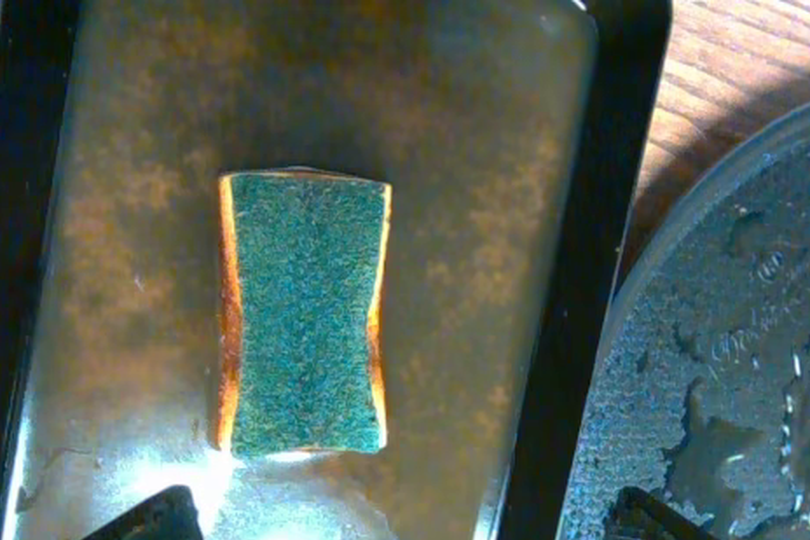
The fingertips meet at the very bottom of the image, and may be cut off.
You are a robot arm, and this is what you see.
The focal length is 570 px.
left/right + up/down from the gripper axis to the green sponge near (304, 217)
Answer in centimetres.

Left by 2.9 cm, up by 2.4 cm.

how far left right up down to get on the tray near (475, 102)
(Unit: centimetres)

Right by 2.7 cm, up by 5.1 cm.

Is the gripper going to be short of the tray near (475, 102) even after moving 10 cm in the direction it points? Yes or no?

Yes.

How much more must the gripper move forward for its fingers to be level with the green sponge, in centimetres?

9.3 cm.

